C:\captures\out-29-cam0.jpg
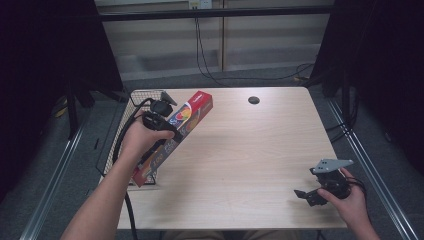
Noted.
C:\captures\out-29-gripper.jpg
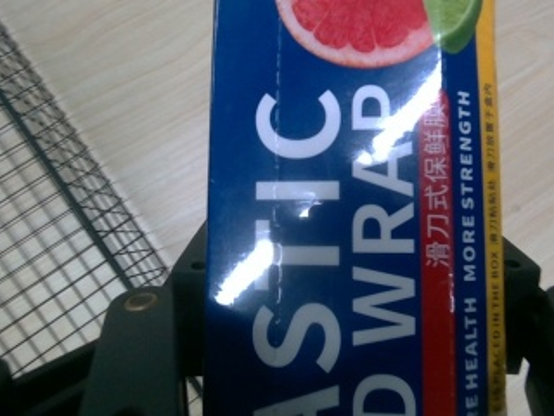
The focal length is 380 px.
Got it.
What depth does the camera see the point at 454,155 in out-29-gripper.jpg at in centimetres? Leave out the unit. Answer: 6.8
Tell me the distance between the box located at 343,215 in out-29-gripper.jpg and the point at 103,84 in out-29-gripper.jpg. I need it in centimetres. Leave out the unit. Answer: 23.4
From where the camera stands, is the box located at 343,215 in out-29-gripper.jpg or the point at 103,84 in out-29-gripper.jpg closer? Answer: box located at 343,215 in out-29-gripper.jpg
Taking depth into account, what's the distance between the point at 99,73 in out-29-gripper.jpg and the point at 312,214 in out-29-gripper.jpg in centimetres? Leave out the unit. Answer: 23.4
